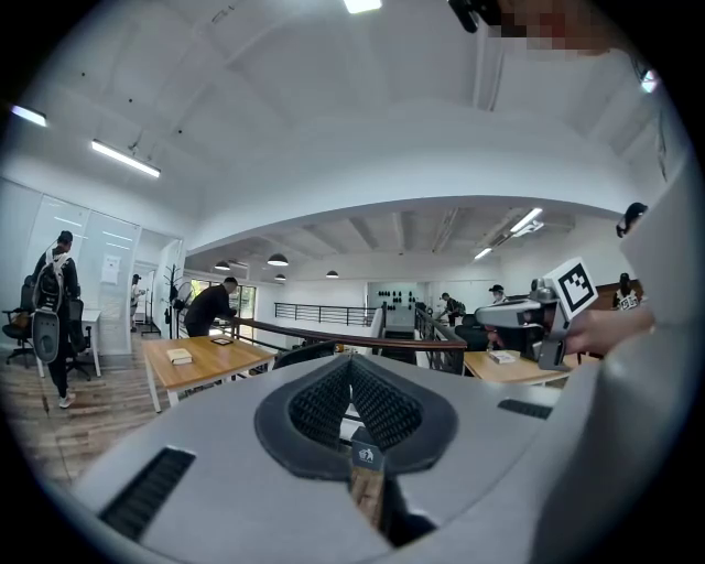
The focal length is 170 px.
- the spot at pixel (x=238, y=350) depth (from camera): 1.3 m
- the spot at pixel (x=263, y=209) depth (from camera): 1.9 m
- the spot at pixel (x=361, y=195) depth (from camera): 1.4 m
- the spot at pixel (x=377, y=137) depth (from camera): 1.5 m
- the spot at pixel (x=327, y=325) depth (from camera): 7.7 m
